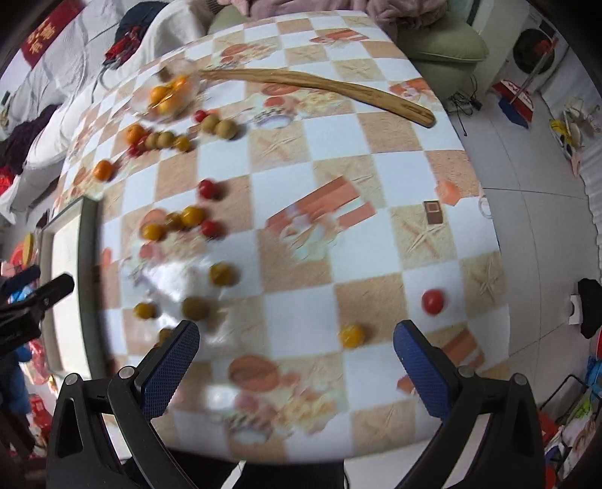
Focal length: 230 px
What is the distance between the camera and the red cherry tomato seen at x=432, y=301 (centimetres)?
Close to 17.5 cm.
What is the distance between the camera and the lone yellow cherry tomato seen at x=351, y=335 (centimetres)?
Close to 18.2 cm.
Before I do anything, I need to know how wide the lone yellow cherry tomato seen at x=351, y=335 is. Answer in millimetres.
Maybe 22 mm.
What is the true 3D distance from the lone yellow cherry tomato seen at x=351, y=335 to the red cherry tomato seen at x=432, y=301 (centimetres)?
Approximately 7.8 cm.
